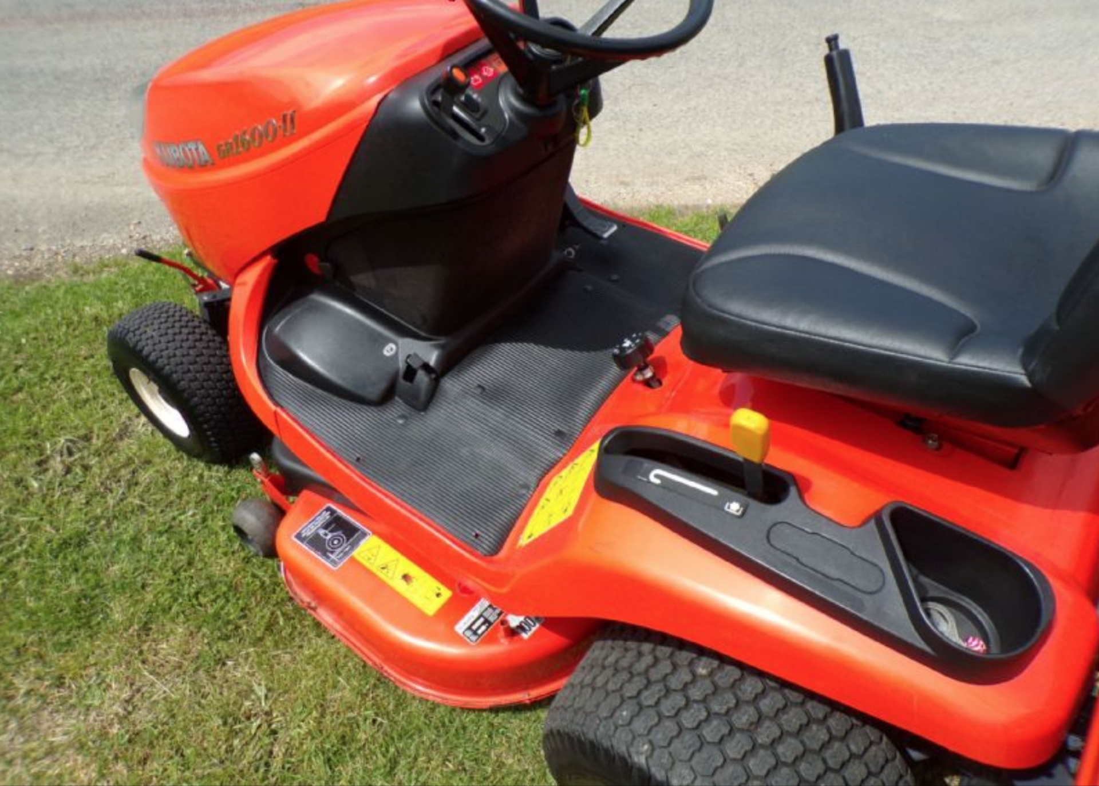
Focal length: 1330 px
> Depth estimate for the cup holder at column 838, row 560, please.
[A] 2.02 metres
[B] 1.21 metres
B
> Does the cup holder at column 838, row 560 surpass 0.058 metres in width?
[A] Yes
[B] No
A
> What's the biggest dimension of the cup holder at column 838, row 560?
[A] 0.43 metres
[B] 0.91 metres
A
